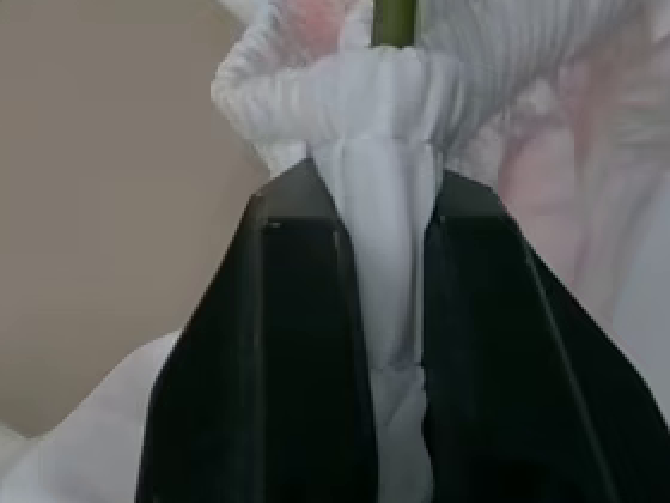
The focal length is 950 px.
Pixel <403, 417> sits 7.5 cm from the camera.
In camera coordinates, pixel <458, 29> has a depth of 9.7 cm.
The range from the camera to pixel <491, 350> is 6.8 cm.
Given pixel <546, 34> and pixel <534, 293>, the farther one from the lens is pixel <546, 34>.
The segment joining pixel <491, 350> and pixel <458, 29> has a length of 4.2 cm.
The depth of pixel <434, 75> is 8.4 cm.
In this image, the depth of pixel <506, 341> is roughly 6.9 cm.
